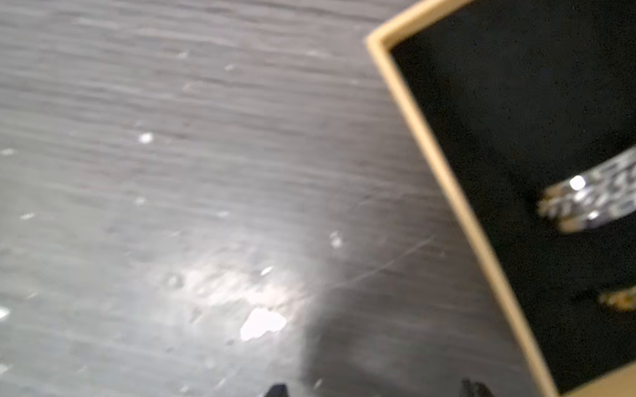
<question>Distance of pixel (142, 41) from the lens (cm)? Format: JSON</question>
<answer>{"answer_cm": 10.3}</answer>
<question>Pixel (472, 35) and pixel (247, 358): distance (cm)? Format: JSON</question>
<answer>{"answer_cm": 9.0}</answer>
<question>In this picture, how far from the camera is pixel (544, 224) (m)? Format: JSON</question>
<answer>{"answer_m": 0.088}</answer>
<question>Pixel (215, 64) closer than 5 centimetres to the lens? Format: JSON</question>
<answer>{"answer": false}</answer>
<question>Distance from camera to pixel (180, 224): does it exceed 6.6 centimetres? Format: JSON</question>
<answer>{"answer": true}</answer>
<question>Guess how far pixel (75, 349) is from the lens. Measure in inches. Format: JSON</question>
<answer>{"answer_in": 5.0}</answer>
